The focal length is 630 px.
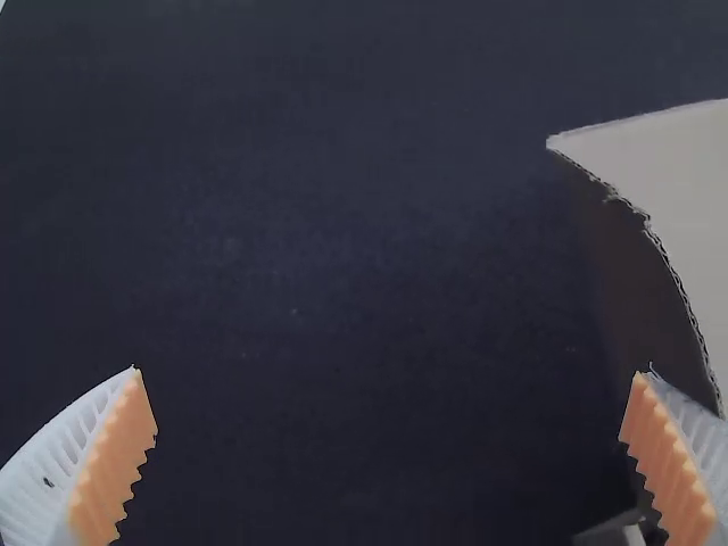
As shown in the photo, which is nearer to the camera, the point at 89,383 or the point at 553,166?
the point at 89,383

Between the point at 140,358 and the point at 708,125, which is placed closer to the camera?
the point at 708,125

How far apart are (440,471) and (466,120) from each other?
20.9 centimetres

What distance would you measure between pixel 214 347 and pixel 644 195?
0.735ft

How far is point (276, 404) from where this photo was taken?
0.977ft

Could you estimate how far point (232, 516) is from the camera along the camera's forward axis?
0.273 meters

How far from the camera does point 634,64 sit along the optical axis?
1.284ft

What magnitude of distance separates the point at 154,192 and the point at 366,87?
0.497 feet

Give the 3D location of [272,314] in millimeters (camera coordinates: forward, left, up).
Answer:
(320, 62, -15)

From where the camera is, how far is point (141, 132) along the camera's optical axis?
38.6 cm

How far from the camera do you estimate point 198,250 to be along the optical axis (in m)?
0.340

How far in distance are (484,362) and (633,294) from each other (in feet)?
0.296

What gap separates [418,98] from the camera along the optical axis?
38.1 centimetres

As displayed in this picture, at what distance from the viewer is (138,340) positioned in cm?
31.7

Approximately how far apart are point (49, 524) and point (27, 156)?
0.403 metres

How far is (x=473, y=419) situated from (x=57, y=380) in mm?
231

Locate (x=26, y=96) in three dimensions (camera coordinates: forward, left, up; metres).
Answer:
(0.424, 0.313, 0.161)

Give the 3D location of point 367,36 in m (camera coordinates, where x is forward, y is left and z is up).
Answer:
(0.412, 0.017, 0.174)

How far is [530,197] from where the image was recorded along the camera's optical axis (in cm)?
34.3

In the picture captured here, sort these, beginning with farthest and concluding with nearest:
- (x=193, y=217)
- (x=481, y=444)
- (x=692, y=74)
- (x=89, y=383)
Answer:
(x=692, y=74) > (x=193, y=217) > (x=89, y=383) > (x=481, y=444)

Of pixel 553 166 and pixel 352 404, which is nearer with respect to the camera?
pixel 352 404

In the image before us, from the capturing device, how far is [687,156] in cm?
18.5

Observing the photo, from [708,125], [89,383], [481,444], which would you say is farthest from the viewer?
[89,383]
